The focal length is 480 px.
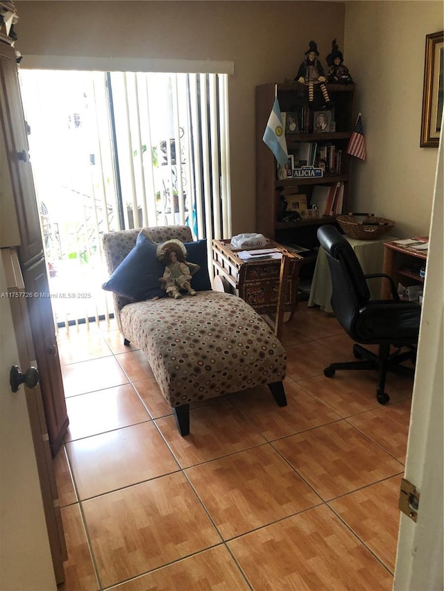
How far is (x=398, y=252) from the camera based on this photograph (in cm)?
354

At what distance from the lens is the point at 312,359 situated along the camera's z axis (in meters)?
3.34

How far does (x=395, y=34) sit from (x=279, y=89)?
94 centimetres

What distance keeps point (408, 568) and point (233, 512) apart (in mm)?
1331

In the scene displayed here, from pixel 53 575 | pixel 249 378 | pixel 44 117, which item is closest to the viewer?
pixel 53 575

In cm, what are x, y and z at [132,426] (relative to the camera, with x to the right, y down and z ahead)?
(-49, 72, 263)

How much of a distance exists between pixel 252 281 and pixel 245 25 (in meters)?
2.08

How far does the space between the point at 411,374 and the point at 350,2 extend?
10.3 feet

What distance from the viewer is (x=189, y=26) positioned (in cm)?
366

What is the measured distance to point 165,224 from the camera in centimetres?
399

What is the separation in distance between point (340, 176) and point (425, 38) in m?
1.18

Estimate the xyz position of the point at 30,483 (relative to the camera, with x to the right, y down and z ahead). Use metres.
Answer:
(-0.51, 0.50, 1.28)

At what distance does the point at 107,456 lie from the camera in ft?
7.84

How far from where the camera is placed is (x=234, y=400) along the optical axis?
112 inches

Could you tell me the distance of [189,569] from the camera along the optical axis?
69.2 inches

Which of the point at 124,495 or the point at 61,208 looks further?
the point at 61,208

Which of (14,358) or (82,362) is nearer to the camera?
(14,358)

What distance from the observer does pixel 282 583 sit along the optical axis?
5.53 feet

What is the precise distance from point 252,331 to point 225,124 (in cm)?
204

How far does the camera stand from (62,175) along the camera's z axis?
356 cm

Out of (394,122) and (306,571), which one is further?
(394,122)

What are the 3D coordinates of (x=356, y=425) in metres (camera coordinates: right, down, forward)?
(0.71, 0.69, 2.56)

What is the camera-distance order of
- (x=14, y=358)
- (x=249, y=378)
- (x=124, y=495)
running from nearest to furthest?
(x=14, y=358) < (x=124, y=495) < (x=249, y=378)
